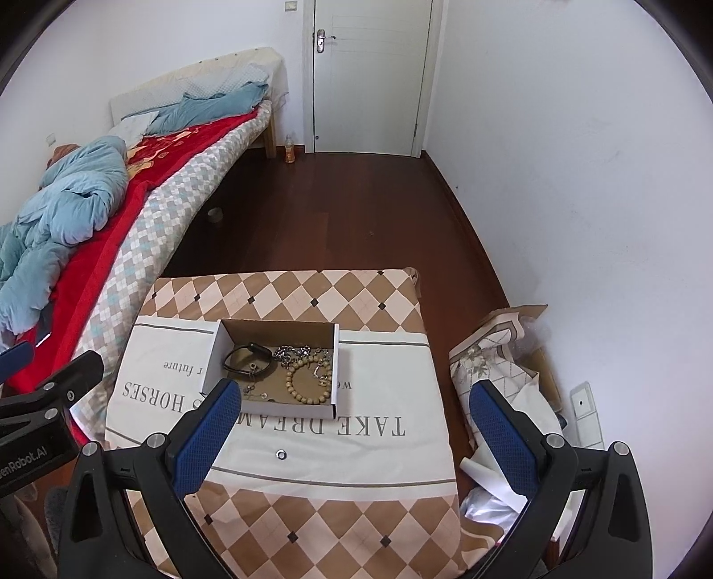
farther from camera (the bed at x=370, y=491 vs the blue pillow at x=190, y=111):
The blue pillow.
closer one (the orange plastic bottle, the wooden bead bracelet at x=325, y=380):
The wooden bead bracelet.
